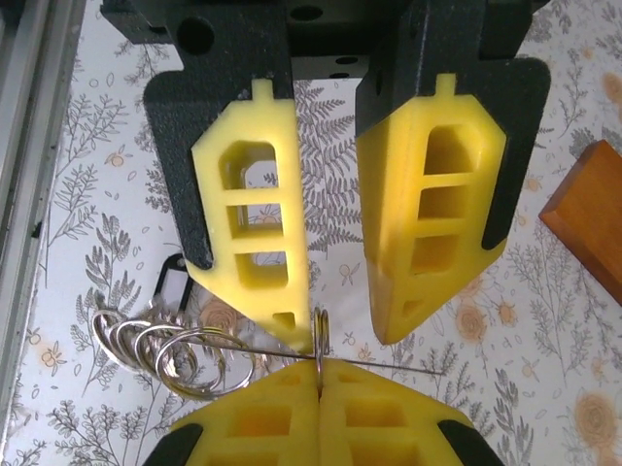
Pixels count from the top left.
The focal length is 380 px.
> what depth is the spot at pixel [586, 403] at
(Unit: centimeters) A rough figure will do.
About 32 cm.
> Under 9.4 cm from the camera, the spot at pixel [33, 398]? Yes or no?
No.
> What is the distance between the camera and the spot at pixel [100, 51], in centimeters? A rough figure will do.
About 28 cm.
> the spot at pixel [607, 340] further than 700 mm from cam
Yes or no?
No.
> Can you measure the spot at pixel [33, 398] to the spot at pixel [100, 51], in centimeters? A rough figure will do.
About 24 cm.
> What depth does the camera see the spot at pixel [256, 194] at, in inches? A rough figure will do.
About 3 in.
